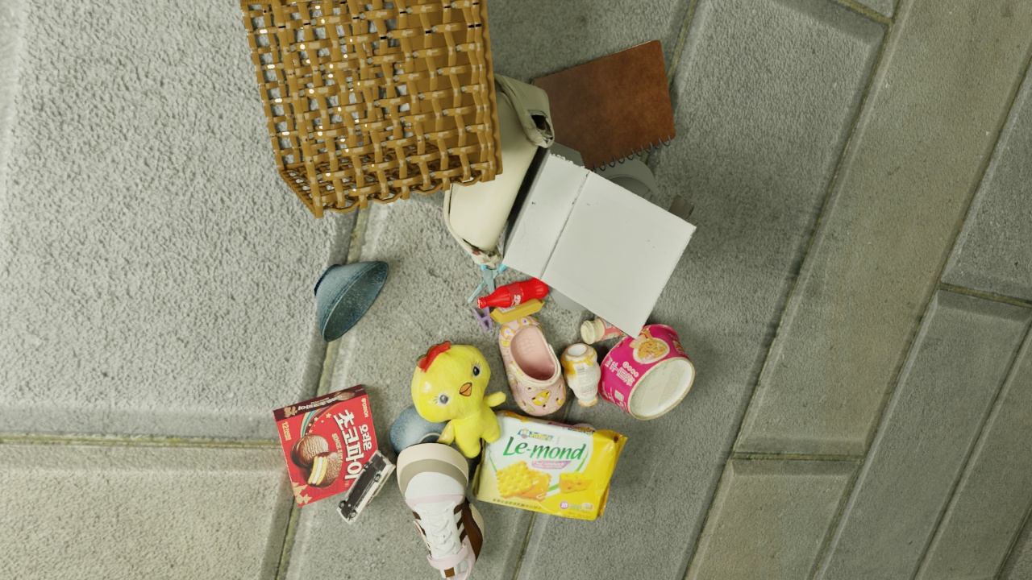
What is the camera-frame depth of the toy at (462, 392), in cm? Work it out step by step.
Edge pixels: (430, 347), (496, 441)
Real span parallel to the image plane: about 17.7 cm
Span in pixels = sqrt((496 - 430)^2 + (441 - 347)^2) = 115 px
Focal length: about 740 px
Depth = focal length * real span / span in pixels = 740 * 17.7 / 115 = 113.9 cm
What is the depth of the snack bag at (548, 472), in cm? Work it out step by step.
Edge pixels: (482, 454), (611, 478)
Real span parallel to the image plane: about 22.1 cm
Span in pixels = sqrt((611 - 482)^2 + (478 - 454)^2) = 131 px
Depth = focal length * real span / span in pixels = 740 * 22.1 / 131 = 124.8 cm
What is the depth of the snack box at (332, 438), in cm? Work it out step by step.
Edge pixels: (316, 397), (344, 491)
Real span parallel to the image plane: about 14.9 cm
Span in pixels = sqrt((344 - 316)^2 + (491 - 397)^2) = 98 px
Depth = focal length * real span / span in pixels = 740 * 14.9 / 98 = 112.5 cm
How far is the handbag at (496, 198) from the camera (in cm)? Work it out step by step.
Edge pixels: (535, 85), (465, 251)
Real span parallel to the image plane: about 24.5 cm
Span in pixels = sqrt((535 - 465)^2 + (251 - 85)^2) = 180 px
Depth = focal length * real span / span in pixels = 740 * 24.5 / 180 = 100.7 cm
